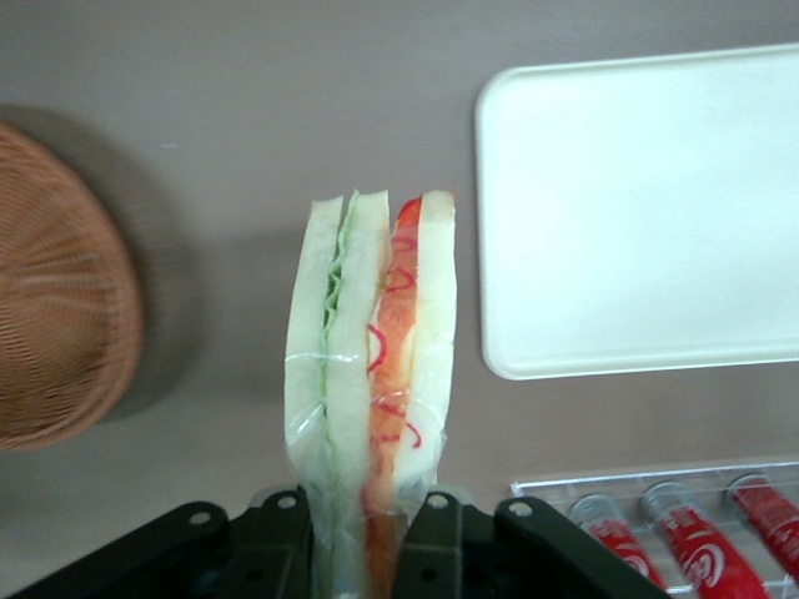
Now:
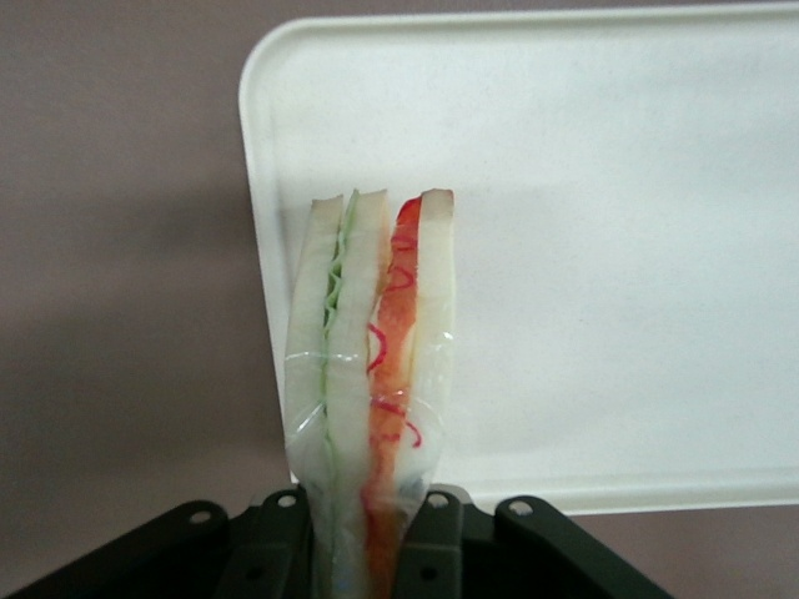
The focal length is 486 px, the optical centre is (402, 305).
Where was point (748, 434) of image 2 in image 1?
[778, 314]
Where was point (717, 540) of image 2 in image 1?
[760, 394]
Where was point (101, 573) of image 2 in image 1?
on the gripper
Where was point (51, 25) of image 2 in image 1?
[375, 76]
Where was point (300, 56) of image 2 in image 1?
[509, 85]
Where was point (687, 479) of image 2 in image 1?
[738, 348]
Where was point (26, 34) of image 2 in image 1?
[361, 81]
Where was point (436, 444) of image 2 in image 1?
moved
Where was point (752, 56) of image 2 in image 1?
[771, 72]
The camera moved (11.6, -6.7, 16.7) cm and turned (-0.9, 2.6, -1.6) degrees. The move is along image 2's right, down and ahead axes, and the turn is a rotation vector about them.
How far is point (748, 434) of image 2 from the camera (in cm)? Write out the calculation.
Same point in image 1: (778, 314)
Lens distortion: small
Without the rotation = (778, 314) rotated by (0.9, -2.6, 1.6) degrees = (744, 316)
Parallax in y = 316 - 434 = -118 px
Pixels from centre = 316 - 305 = 11 px
Depth = (focal length * move down - pixels from centre * move ahead) / parallax = (486 * (-6.7) - 11 * 16.7) / (-118) = (-3256.2 - 183.7) / (-118) = -3439.9 / (-118) = 29.2 cm
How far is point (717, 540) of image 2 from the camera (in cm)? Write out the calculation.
Same point in image 1: (760, 394)
Lens distortion: small
Without the rotation = (760, 394) rotated by (0.9, -2.6, 1.6) degrees = (724, 393)
Parallax in y = 393 - 540 = -147 px
Pixels from centre = 393 - 305 = 88 px
Depth = (focal length * move down - pixels from centre * move ahead) / parallax = (486 * (-6.7) - 88 * 16.7) / (-147) = (-3256.2 - 1469.6) / (-147) = -4725.8 / (-147) = 32.1 cm
